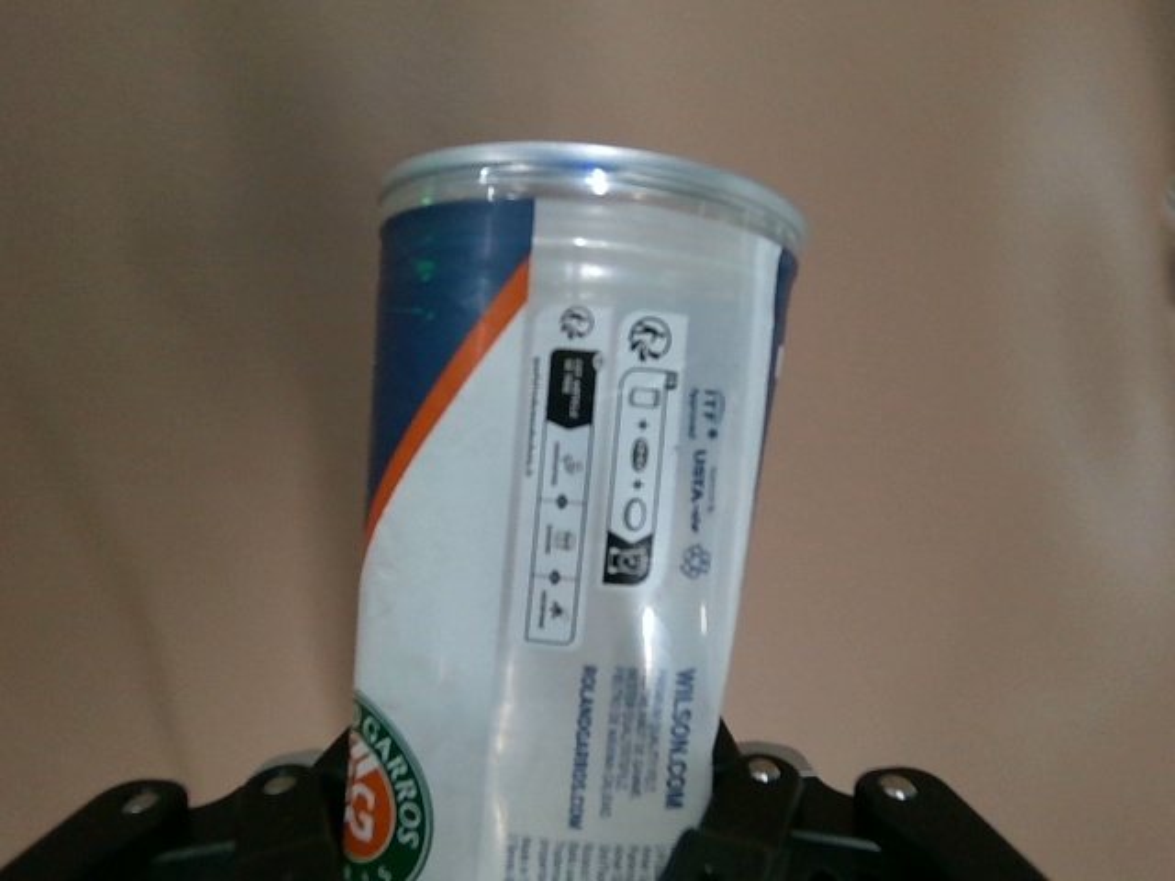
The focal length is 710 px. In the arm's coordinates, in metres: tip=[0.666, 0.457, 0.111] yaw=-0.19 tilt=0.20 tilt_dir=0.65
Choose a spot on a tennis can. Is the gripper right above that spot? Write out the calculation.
Tennis can: at (571, 551)
Where the gripper would land: (545, 701)
Offset right in the picture: about -0.001 m
Offset up in the picture: about 0.043 m
Picture right, in the arm's axes = (cos(yaw), sin(yaw)) = (cos(-0.19), sin(-0.19)) = (0.982, -0.189)
Picture up, in the arm's axes = (-sin(yaw), cos(yaw)) = (0.189, 0.982)
Move = offset right * picture right + offset up * picture up = -0.001 * (0.982, -0.189) + 0.043 * (0.189, 0.982) = (0.007, 0.042) m
Target = tip + move = (0.666, 0.457) + (0.007, 0.042) = (0.673, 0.499) m
Length of the move = sqrt(0.007^2 + 0.042^2) = 0.043 m
Lined up (within 0.02 m)? 0.043 >= 0.02, so no
